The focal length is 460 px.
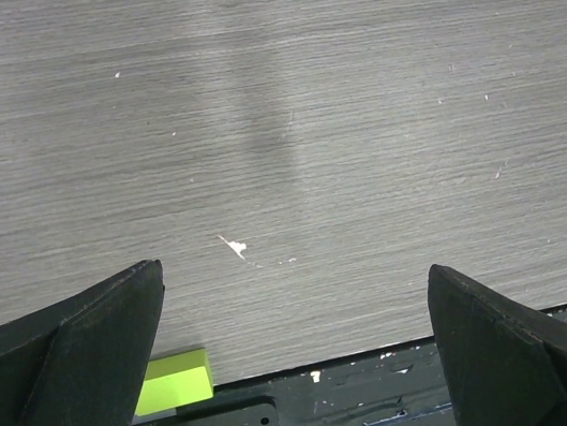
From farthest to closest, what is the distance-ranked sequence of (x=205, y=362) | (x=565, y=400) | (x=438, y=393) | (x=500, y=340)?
(x=438, y=393) > (x=205, y=362) > (x=500, y=340) > (x=565, y=400)

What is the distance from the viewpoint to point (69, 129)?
27.6 cm

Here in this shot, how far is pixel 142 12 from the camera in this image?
0.267 metres

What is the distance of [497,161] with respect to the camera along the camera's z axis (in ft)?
1.064

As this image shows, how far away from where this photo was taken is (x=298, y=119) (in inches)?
11.63

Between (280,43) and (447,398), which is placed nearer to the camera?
(280,43)

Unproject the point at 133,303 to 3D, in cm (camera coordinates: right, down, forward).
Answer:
(-4.0, 2.4, 12.4)

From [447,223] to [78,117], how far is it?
0.253 m

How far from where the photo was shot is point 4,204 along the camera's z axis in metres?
0.281

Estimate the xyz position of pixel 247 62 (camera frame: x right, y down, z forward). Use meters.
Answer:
(-0.022, -0.091, 0.282)

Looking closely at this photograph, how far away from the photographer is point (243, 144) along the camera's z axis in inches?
11.58

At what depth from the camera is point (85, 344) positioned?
0.098m

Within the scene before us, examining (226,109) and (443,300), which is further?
(226,109)

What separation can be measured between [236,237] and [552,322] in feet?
0.765

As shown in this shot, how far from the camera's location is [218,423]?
1.091 ft

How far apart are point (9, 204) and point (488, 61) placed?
0.317 meters

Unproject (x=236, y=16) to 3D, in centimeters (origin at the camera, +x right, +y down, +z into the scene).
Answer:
(-2.7, -11.6, 27.5)

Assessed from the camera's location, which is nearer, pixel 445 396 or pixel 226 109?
pixel 226 109

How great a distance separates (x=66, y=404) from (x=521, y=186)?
12.98 inches

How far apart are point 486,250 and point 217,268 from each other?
0.198 meters

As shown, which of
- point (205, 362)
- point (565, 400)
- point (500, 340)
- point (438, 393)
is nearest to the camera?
point (565, 400)

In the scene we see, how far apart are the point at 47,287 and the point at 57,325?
230 mm

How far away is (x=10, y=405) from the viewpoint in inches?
2.88
